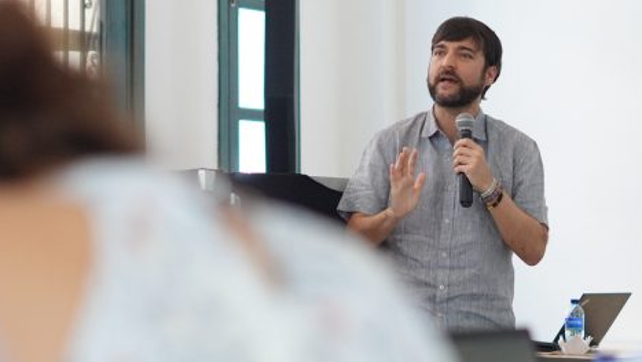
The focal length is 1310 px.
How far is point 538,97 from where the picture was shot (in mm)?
6360

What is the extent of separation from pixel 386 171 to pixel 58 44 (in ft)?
10.1

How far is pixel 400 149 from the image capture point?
12.8 ft

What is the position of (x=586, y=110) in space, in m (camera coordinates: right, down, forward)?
(1.26, -0.33, 6.14)

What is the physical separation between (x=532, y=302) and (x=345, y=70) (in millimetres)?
1675

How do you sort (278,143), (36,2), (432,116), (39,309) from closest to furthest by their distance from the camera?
(39,309)
(36,2)
(432,116)
(278,143)

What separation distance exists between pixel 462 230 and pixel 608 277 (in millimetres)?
2371

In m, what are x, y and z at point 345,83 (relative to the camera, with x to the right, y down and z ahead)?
(0.13, -0.53, 7.09)

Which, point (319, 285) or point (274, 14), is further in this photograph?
point (274, 14)

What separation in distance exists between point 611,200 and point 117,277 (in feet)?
17.9

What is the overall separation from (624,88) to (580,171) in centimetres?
45

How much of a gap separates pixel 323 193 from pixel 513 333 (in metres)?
2.26

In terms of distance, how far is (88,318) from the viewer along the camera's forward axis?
689 millimetres

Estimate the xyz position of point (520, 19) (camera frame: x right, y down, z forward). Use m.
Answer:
(1.00, -0.80, 6.48)

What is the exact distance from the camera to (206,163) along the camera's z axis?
6.46 m

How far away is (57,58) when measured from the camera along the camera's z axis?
2.54ft

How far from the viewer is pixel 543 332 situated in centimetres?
626

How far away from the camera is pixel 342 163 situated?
7.06m

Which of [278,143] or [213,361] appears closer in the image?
[213,361]

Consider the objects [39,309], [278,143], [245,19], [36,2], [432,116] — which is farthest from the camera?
[245,19]

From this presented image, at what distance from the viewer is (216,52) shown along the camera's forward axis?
651 centimetres

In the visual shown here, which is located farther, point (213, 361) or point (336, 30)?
point (336, 30)

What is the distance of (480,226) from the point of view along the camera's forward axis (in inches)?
149
